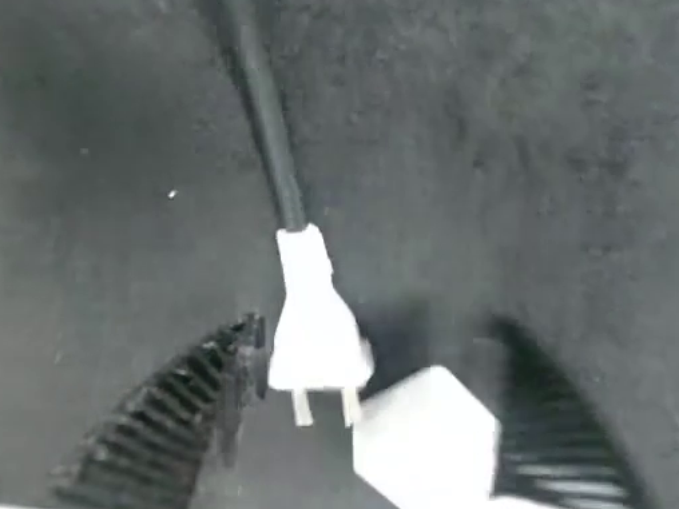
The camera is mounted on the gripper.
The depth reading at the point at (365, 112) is 4.6 inches.
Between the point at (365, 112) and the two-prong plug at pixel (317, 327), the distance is 2.0 inches.
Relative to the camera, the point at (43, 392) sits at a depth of 6.4 inches.
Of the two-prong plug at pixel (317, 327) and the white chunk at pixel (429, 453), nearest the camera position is the two-prong plug.
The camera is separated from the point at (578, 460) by 3.6 inches.
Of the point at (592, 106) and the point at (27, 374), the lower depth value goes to the point at (592, 106).
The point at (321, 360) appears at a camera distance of 5.7 inches.
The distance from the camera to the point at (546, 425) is 3.9 inches.
